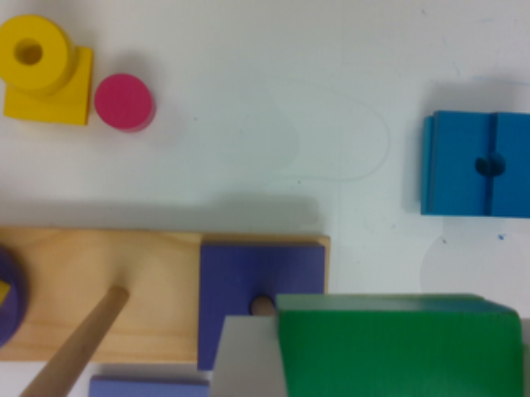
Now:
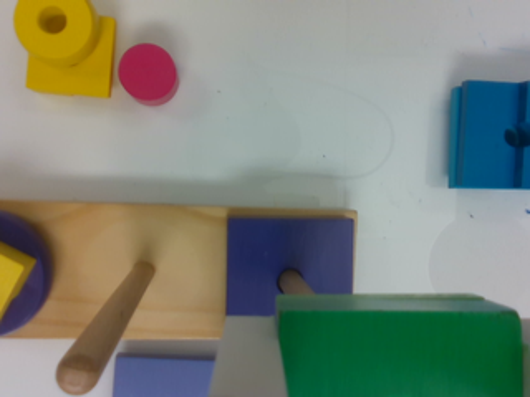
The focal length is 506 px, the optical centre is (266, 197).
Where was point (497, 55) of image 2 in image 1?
[470, 84]
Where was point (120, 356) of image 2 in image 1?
[94, 379]
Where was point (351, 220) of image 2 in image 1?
[323, 247]
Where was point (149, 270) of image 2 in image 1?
[123, 295]
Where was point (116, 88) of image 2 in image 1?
[93, 116]
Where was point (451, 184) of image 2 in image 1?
[423, 211]
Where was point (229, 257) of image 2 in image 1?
[201, 283]
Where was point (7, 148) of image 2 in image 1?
out of view
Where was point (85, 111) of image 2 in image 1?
[63, 138]
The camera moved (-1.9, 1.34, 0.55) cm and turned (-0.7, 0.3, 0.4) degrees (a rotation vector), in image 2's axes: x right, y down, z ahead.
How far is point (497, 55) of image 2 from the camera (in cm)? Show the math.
Same point in image 1: (470, 84)
Lens distortion: small
Without the rotation = (470, 84) rotated by (0.7, -0.3, -0.4) degrees = (467, 76)
Disparity in x = 467 − 497 = -30 px
Pixels from centre = 467 − 266 = 201 px
Depth = (focal length × move right − pixels from centre × move ahead) / disparity = (506 × (-1.9) − 201 × 0.55) / (-30) = (-961.4 − 110.55) / (-30) = -1071.95 / (-30) = 35.7 cm
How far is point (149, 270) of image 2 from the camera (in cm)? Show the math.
Same point in image 1: (123, 295)
Lens distortion: small
Without the rotation = (123, 295) rotated by (0.7, -0.3, -0.4) degrees = (121, 290)
Disparity in x = 121 − 149 = -28 px
Pixels from centre = 121 − 266 = -145 px
Depth = (focal length × move right − pixels from centre × move ahead) / disparity = (506 × (-1.9) − (-145) × 0.55) / (-28) = (-961.4 − (-79.75)) / (-28) = -881.65 / (-28) = 31.5 cm
